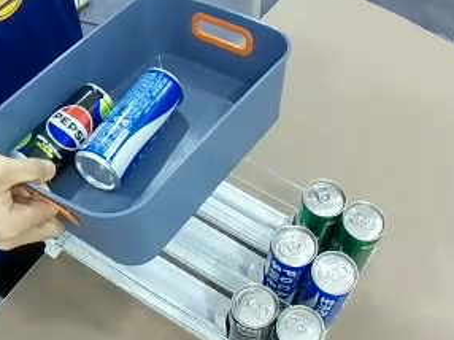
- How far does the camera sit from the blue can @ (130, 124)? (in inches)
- Around 21.0in.
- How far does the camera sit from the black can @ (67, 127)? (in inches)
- Around 21.2in.
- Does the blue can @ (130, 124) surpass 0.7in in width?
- yes
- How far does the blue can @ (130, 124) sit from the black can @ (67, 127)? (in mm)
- Around 62mm, point to point.
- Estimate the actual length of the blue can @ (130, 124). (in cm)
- I'd put the blue can @ (130, 124) at 13.8cm.
